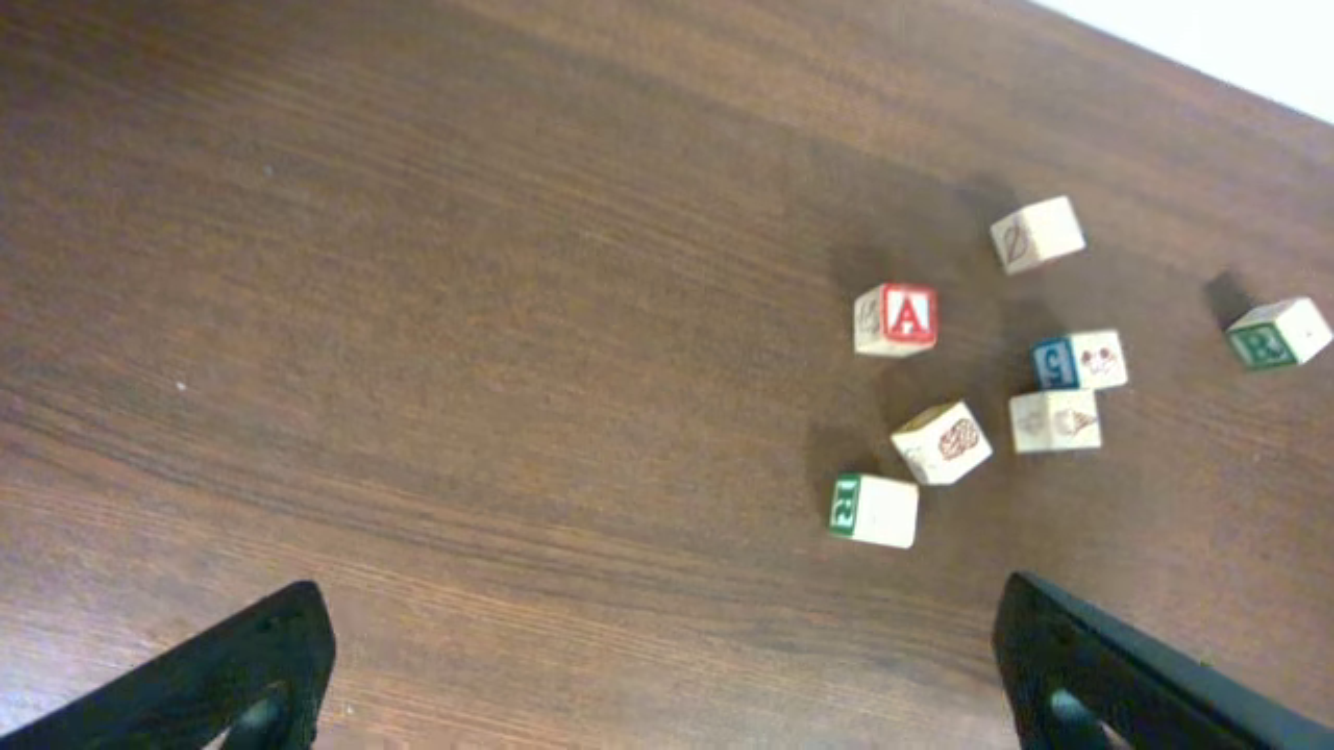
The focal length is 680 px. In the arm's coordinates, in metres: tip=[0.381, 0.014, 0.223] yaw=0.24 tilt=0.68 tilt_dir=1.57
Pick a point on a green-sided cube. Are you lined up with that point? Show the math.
Green-sided cube: pixel (872, 507)
Spot straight below the gripper: (570, 543)
Error right in the picture ≈ 0.140 m
Error up in the picture ≈ 0.018 m
Picture right, in the arm's axes = (cos(yaw), sin(yaw)) = (cos(0.24), sin(0.24)) = (0.971, 0.238)
Picture up, in the arm's axes = (-sin(yaw), cos(yaw)) = (-0.238, 0.971)
Move = error right × picture right + error up × picture up = 0.140 × (0.971, 0.238) + 0.018 × (-0.238, 0.971) = (0.132, 0.051) m
Goal = tip + move = (0.381, 0.014) + (0.132, 0.051) = (0.513, 0.065) m
Length of the move = √(0.132² + 0.051²) = 0.142 m
Lined up (within 0.02 m)? 0.142 ≥ 0.02, so no
